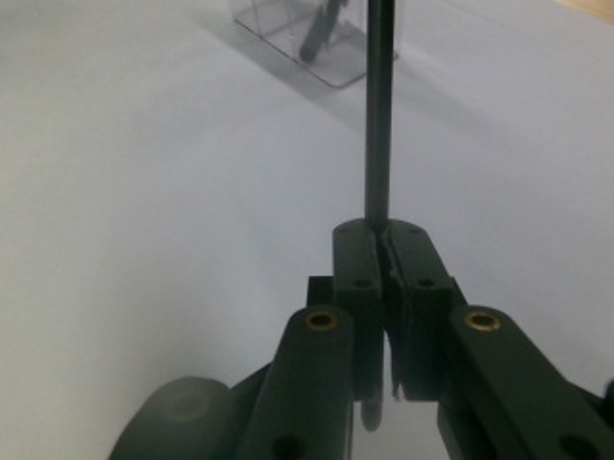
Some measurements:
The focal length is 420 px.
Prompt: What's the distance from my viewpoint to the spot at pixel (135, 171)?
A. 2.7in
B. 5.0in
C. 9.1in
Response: C

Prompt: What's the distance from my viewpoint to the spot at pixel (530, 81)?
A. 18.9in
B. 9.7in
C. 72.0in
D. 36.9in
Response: B

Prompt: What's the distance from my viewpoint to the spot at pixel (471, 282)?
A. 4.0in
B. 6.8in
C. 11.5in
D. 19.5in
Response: B

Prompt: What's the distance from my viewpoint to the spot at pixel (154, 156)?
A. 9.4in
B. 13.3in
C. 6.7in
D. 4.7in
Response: A

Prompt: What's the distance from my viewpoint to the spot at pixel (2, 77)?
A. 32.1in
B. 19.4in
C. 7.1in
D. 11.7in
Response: D

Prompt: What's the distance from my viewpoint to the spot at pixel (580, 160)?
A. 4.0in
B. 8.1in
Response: B

